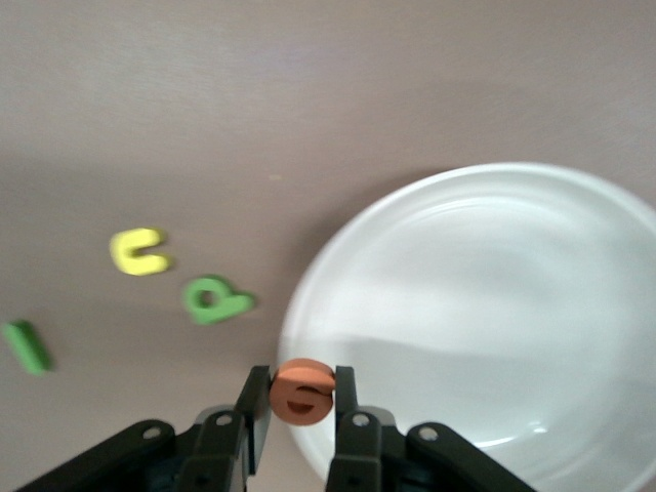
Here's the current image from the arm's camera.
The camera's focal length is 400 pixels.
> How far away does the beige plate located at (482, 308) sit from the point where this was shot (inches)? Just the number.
7.9
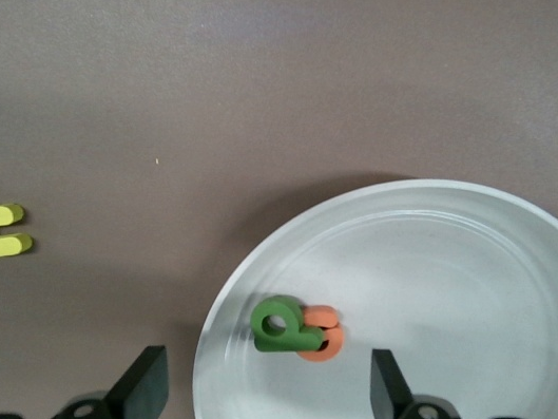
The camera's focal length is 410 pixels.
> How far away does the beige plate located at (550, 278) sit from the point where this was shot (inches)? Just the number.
7.0
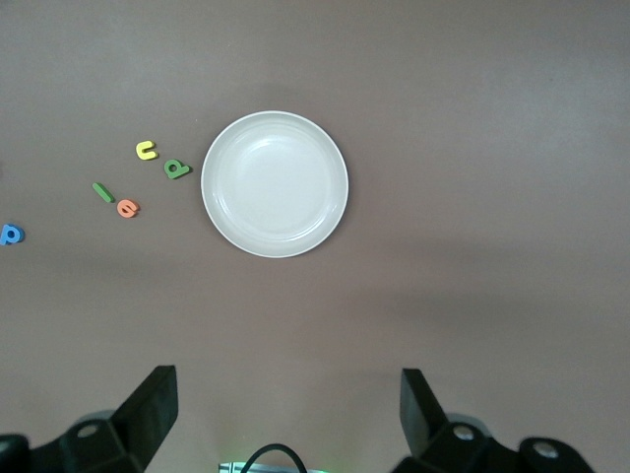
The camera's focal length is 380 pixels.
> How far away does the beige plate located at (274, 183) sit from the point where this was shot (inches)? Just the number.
21.0
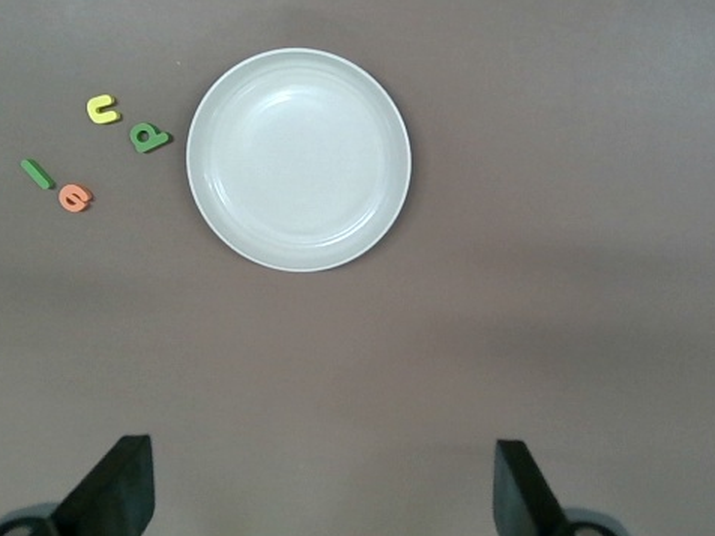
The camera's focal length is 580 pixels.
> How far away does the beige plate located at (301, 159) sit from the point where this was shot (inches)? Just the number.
20.9
